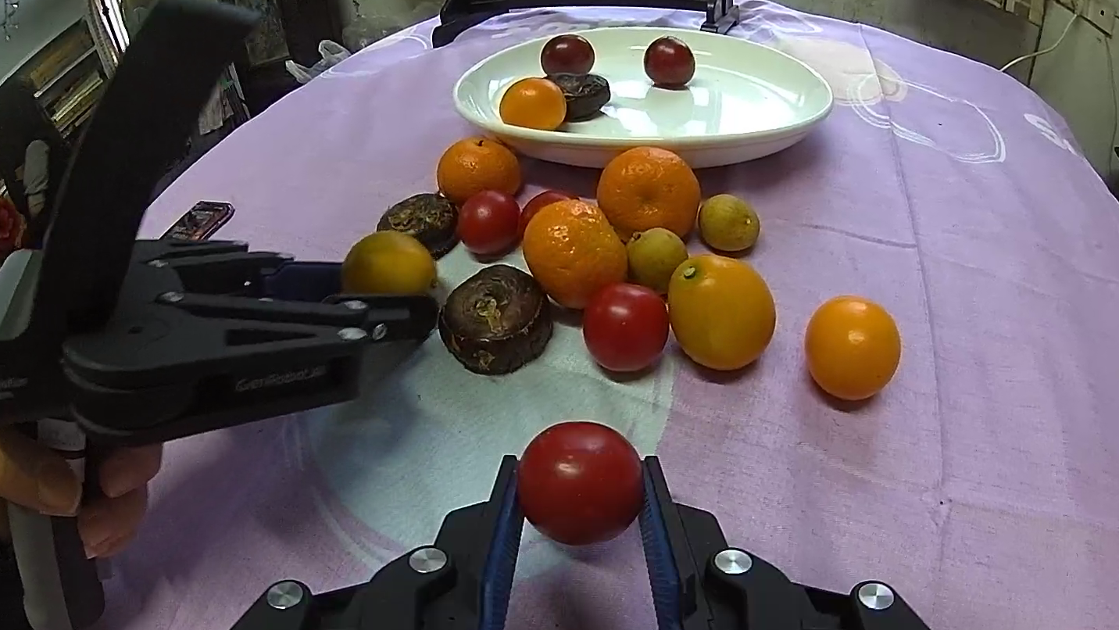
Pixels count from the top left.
Taking horizontal pixel position as a number rising toward the right, does the dark brown fruit at 494,322 score higher than the yellow-green fruit at 728,223?
Answer: No.
If someone looked at this image through the back of the sheet, on which side of the dark brown fruit at 494,322 would they see the yellow-green fruit at 728,223, right or left?
Answer: Left.
